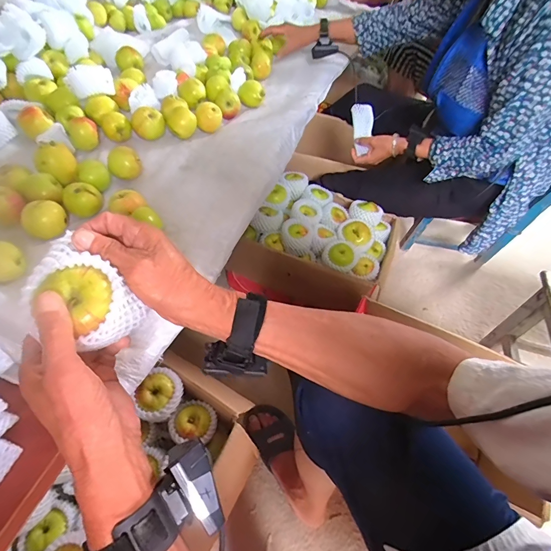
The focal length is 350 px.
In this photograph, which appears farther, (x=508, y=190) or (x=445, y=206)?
(x=445, y=206)

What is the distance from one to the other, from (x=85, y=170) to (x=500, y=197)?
2.939ft

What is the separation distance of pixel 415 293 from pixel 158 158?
81.6 centimetres

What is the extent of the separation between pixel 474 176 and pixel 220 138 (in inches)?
23.45

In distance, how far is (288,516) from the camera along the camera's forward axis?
71.3cm

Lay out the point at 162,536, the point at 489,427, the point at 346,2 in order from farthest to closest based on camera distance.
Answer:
the point at 346,2 → the point at 489,427 → the point at 162,536

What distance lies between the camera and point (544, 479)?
234 millimetres

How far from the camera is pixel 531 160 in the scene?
0.763 metres

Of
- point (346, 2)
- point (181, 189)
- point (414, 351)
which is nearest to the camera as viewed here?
point (414, 351)

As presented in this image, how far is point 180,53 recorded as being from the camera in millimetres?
858

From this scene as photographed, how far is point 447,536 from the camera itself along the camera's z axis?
0.377m

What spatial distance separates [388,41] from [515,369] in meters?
0.964

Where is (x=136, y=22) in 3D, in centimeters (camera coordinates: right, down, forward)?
(-42.6, -77.5, 106.7)

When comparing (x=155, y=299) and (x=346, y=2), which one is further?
(x=346, y=2)

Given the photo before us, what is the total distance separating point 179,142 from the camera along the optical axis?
0.781 meters

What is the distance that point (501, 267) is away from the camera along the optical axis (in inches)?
47.37

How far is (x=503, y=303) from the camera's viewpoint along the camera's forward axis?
108.3 cm

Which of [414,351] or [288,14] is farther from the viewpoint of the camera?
[288,14]

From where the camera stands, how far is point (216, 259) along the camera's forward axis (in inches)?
23.32

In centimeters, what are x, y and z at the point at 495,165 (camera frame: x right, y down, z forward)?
(47.1, -23.6, 74.4)

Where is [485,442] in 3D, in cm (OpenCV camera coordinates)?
(16.9, 13.5, 28.1)

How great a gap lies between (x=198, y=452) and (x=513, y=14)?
0.881m
